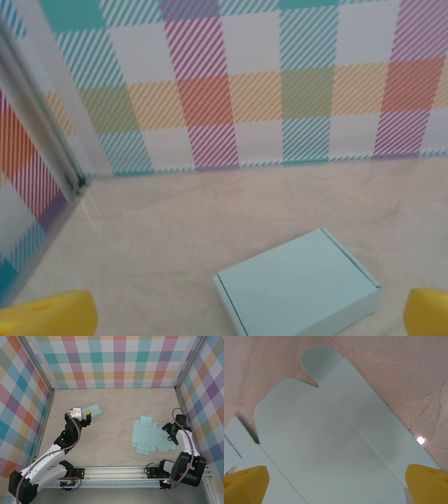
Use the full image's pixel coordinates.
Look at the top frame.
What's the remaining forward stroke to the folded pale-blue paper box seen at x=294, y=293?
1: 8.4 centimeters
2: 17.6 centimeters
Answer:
2
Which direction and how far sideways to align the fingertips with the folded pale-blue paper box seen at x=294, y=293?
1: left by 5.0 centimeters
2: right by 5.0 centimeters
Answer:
2
